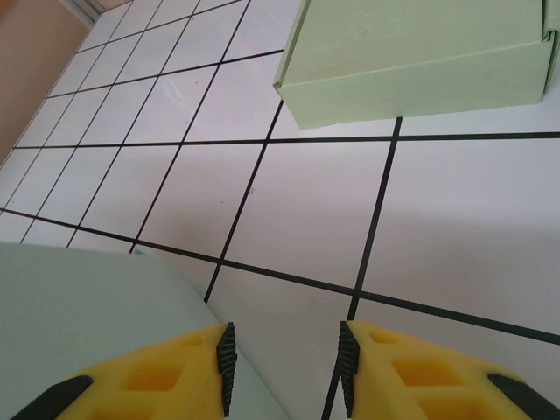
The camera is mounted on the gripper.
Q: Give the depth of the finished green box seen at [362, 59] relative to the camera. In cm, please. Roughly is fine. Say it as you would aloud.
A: Twenty centimetres.
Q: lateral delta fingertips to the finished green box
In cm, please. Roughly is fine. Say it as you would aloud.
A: Right by five centimetres.
